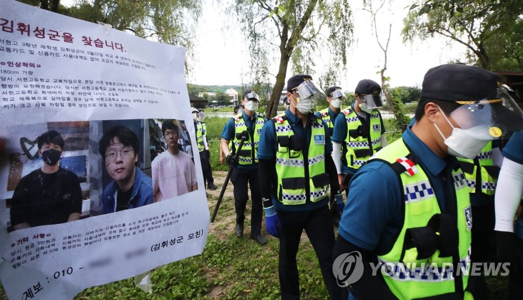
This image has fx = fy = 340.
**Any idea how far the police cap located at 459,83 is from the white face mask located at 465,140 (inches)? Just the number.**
5.6

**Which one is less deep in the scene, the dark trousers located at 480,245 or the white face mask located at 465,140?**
white face mask

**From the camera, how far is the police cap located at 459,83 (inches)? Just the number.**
31.4

